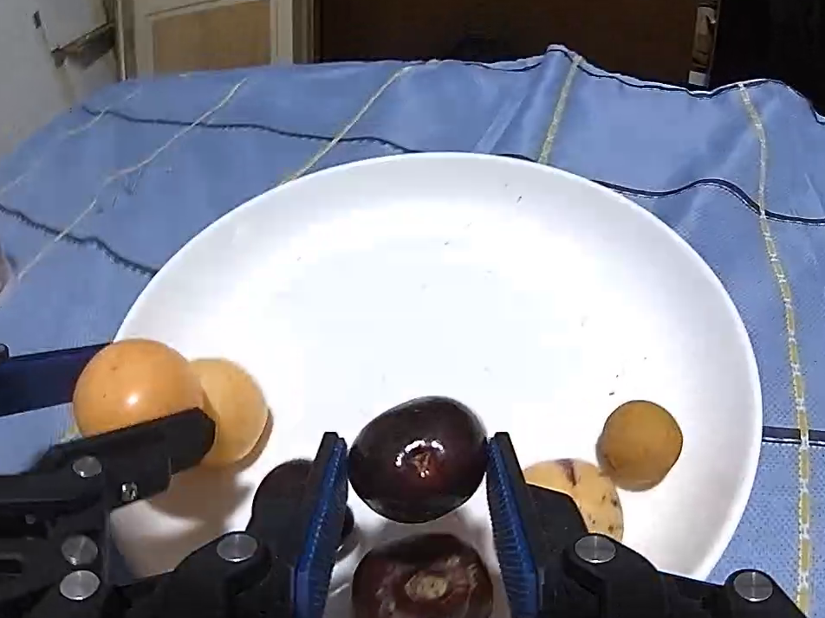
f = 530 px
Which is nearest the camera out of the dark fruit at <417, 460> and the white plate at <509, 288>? the dark fruit
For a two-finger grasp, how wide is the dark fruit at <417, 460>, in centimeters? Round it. approx. 3cm
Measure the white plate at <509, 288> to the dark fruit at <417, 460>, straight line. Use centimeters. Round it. approx. 16cm
